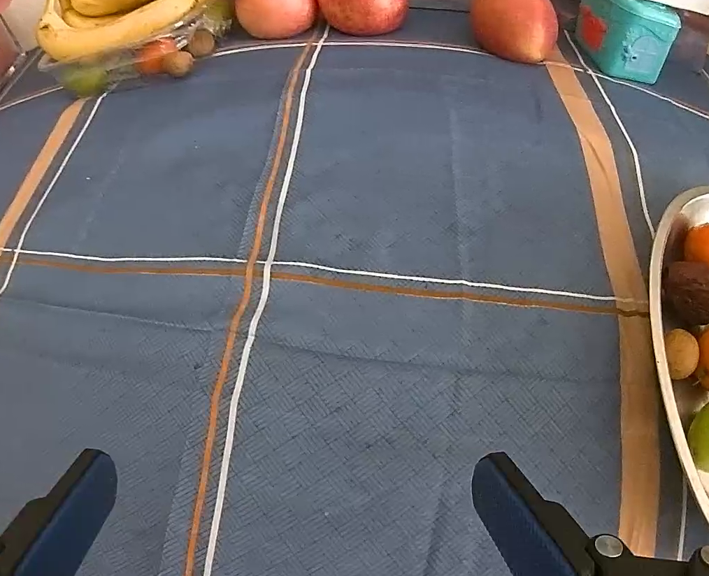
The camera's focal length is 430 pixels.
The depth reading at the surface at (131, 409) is 19.0 centimeters.
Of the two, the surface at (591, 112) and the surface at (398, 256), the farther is the surface at (591, 112).
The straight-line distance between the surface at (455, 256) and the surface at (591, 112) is 17.9 centimeters.
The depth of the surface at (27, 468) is 17.2 centimeters.
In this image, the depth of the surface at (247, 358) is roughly 20.1 centimeters.
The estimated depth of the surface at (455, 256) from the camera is 22.3 centimeters.
